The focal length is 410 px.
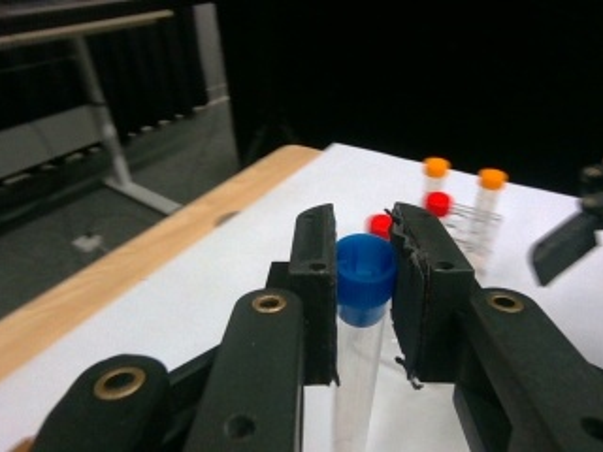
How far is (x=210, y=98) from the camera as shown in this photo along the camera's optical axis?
278.0cm

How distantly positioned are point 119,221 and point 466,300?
1775 millimetres

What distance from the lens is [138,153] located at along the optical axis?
7.328 feet

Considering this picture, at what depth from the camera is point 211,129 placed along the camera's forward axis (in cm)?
247.2

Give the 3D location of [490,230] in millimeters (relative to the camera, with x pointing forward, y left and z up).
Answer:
(363, -173, -4)

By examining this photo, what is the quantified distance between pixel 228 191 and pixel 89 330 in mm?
293

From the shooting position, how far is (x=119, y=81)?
85.98 inches

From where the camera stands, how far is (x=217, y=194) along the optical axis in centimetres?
61.7

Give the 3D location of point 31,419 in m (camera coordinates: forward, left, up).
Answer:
(0.315, 0.201, -0.144)

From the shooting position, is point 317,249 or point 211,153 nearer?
point 317,249

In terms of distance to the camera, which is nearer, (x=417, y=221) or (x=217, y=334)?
(x=417, y=221)

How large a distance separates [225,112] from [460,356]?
2.795 m

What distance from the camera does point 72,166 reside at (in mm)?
2116

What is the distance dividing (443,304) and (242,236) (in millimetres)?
431

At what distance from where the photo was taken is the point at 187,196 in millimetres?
1823

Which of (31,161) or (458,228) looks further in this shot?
(31,161)

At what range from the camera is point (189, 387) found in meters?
0.066

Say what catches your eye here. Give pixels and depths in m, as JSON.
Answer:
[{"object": "blue-capped tube", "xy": [362, 283], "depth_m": 0.086}]
